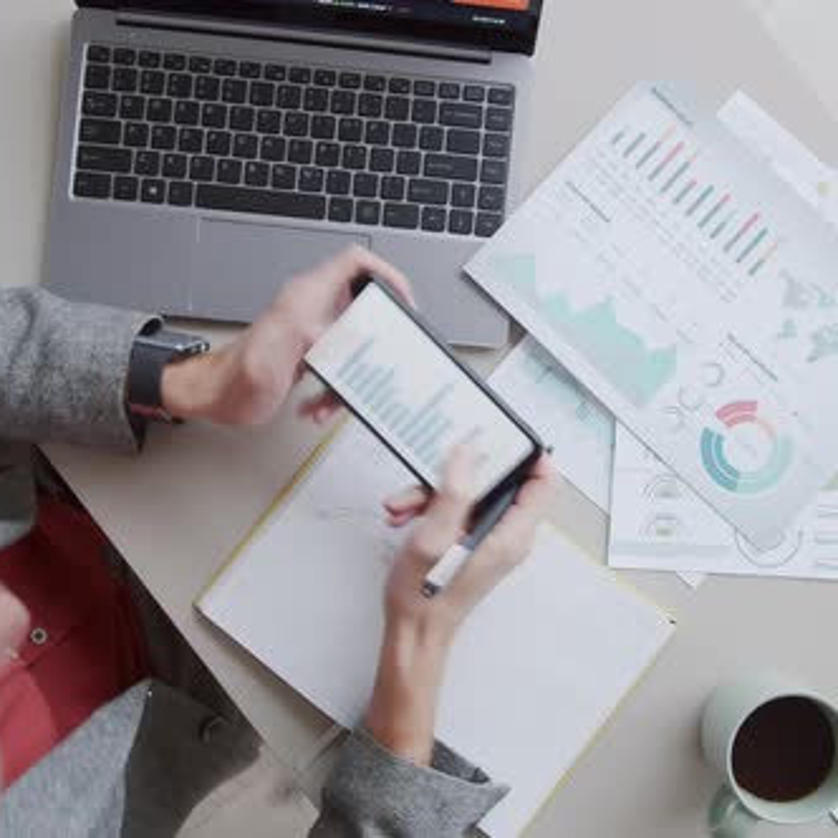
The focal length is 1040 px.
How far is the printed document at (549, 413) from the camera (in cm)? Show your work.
Opposite edges: (488, 376), (609, 498)
Physical size ≈ 13.0 cm
Size in the image = sqrt((609 - 488)^2 + (498 - 376)^2) = 172 px
Depth = focal length * physical size / size in the image = 1040 * 13.0 / 172 = 78.6 cm
